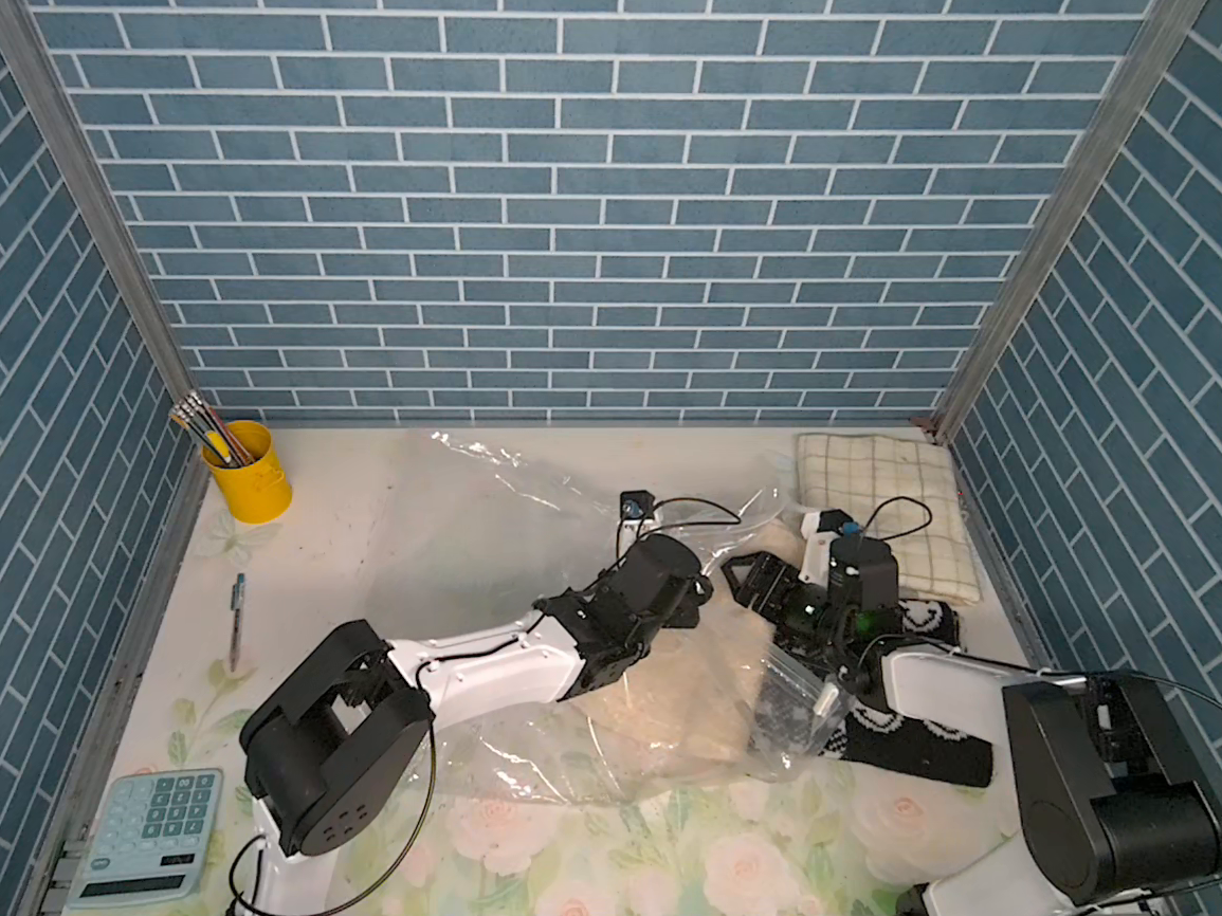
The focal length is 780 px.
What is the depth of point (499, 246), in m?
1.03
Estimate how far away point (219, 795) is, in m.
0.86
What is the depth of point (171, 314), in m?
1.10
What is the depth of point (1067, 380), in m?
1.00
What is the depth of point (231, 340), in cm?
114.0
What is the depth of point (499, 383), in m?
1.21
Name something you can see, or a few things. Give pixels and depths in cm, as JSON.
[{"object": "yellow pen cup", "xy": [257, 490], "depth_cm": 105.3}]
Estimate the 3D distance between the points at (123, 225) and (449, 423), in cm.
52.4
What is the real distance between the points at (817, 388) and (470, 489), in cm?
56.5
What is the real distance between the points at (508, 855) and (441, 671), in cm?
39.8
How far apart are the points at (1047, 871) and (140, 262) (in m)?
1.15
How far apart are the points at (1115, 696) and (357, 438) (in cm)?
100.5
